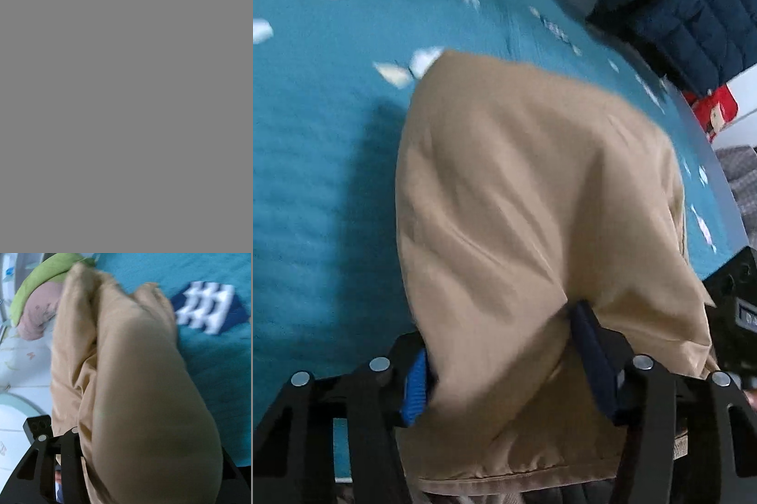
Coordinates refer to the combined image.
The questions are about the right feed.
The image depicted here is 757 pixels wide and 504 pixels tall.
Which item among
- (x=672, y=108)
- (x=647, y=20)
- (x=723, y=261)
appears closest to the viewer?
(x=647, y=20)

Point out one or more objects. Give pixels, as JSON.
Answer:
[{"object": "teal bed", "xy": [257, 199]}, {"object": "tan garment", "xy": [537, 199]}]

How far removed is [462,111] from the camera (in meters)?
0.122

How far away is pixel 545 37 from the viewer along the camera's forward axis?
452 mm

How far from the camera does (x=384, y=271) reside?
0.168 m

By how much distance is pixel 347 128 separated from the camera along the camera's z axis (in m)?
0.177

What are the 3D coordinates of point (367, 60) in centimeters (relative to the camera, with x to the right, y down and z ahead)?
(-13.4, -18.1, 20.1)

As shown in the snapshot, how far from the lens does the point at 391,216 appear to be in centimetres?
18.2

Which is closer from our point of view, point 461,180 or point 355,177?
point 461,180

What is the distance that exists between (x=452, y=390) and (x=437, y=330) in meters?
0.022

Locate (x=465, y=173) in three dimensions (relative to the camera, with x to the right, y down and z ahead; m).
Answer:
(-0.016, -0.033, 0.114)

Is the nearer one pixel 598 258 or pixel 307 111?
pixel 598 258

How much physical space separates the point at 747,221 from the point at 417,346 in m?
1.219

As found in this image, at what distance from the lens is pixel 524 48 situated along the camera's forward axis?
0.378 metres

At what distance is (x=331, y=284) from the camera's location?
145 mm

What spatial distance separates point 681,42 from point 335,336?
3.716 feet

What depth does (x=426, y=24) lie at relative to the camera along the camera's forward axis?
0.265m

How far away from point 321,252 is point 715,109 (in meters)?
1.798
